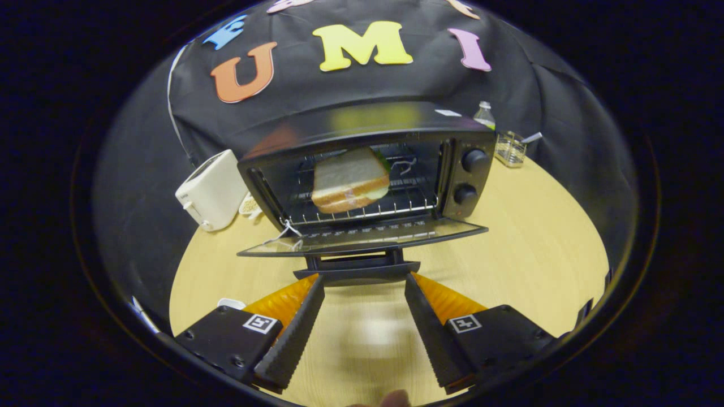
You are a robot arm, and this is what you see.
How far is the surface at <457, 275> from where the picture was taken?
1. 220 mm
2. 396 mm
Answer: 1. 220 mm
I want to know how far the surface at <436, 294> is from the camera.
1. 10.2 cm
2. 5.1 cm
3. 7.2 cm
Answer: 1. 10.2 cm
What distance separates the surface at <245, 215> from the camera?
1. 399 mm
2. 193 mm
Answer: 1. 399 mm
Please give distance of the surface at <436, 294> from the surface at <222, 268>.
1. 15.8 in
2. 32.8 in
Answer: 1. 15.8 in
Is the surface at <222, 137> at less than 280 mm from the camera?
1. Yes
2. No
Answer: 2. No
